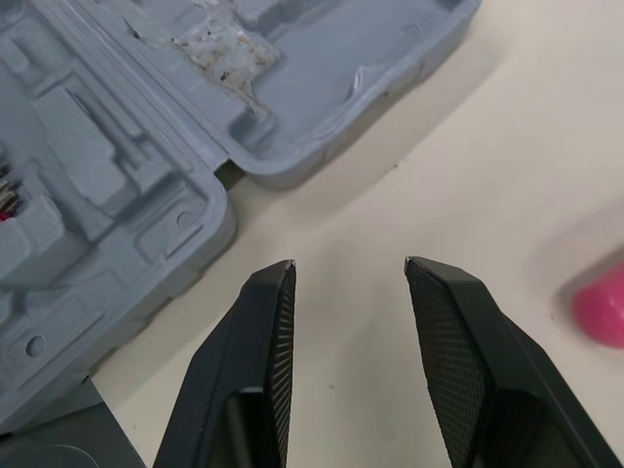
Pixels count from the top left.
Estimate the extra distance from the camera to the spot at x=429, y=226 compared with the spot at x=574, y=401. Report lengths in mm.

About 81 millimeters.

